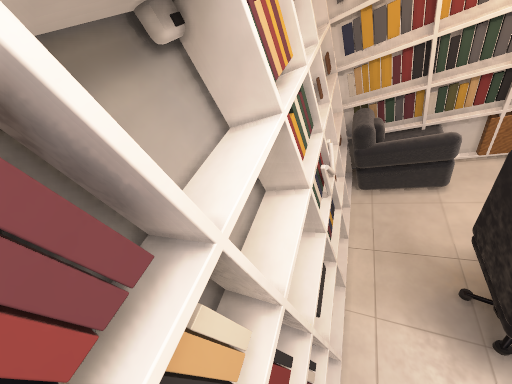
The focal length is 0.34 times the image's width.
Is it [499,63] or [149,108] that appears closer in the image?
[149,108]

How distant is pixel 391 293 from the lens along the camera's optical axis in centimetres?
161.8

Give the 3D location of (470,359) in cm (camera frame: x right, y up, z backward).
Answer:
(136.8, -106.9, -122.5)

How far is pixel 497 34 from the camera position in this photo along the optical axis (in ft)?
4.73

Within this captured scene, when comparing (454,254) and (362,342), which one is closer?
(362,342)

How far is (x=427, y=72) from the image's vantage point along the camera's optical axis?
5.675 ft

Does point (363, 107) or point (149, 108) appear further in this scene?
point (363, 107)

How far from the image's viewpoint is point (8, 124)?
294 mm

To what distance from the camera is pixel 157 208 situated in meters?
0.35

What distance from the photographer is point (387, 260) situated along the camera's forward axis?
1.80m

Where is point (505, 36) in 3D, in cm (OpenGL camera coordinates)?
(186.8, 116.4, -143.7)

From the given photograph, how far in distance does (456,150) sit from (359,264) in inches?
52.22

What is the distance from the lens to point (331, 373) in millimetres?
1397

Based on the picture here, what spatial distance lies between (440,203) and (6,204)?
2.75m

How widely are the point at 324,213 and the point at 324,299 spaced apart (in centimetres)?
58.1

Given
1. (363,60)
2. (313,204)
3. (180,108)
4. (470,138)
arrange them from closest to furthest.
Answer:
1. (180,108)
2. (313,204)
3. (363,60)
4. (470,138)

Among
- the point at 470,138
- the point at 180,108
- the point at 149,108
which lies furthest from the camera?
the point at 470,138

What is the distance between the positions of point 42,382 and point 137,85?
61.5 centimetres

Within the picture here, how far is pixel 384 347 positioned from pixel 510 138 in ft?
7.49

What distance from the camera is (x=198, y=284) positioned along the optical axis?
1.126ft

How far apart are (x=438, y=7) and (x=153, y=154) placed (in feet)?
7.34

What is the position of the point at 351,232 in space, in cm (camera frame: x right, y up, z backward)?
(105.8, -44.9, -212.7)

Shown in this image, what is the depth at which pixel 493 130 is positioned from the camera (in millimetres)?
1847
